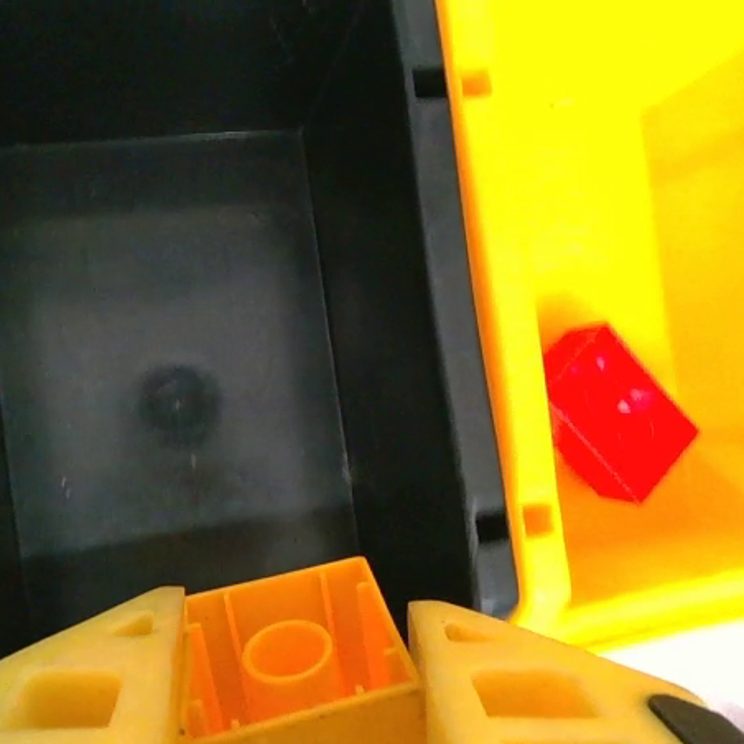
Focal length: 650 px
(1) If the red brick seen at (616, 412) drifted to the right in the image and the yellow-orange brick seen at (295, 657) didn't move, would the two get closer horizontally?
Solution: no
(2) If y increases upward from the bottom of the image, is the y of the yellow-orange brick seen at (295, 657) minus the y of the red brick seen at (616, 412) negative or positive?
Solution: negative
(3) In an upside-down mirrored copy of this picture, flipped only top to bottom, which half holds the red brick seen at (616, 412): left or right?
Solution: right
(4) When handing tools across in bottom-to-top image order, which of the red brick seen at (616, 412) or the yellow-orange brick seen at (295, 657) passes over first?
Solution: the yellow-orange brick
